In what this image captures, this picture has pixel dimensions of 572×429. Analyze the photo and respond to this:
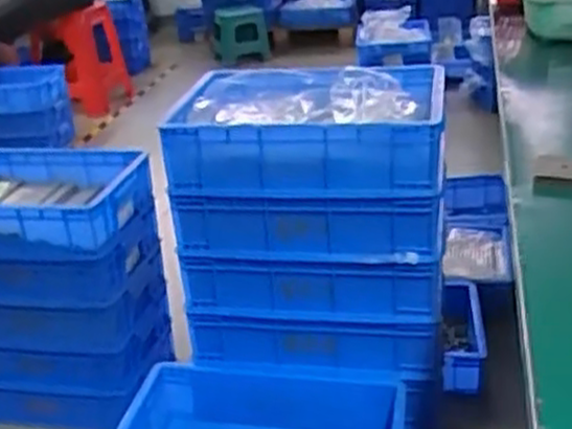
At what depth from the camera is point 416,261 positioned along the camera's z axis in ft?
3.848

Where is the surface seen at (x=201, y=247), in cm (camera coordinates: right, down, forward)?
(-12.9, 5.0, 123.1)

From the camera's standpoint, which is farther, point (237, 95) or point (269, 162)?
point (237, 95)

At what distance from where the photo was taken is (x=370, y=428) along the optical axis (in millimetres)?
1265

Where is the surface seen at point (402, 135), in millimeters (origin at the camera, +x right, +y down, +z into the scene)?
(156, -106, 1100)

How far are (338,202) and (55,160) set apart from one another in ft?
2.574

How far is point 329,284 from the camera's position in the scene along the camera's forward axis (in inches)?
47.93

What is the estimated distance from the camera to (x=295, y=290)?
123.3 cm

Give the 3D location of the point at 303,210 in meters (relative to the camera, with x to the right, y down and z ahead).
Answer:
(0.026, -0.005, 1.175)

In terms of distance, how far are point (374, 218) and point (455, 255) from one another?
83.9 centimetres

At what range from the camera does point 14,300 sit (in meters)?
1.517

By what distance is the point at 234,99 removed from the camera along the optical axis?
1.324 meters

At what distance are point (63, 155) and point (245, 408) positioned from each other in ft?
2.342

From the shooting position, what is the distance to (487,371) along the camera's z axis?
5.765 ft

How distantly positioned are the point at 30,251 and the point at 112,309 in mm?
186

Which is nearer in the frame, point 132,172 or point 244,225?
point 244,225

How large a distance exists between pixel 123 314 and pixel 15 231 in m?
0.255

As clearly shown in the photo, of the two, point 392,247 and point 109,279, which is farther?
point 109,279

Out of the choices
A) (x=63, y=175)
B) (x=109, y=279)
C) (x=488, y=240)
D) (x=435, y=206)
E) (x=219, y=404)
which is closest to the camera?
(x=435, y=206)

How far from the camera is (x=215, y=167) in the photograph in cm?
116.2

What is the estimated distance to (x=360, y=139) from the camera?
111.5cm

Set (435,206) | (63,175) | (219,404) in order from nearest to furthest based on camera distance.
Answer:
(435,206), (219,404), (63,175)

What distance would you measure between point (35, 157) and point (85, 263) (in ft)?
1.111
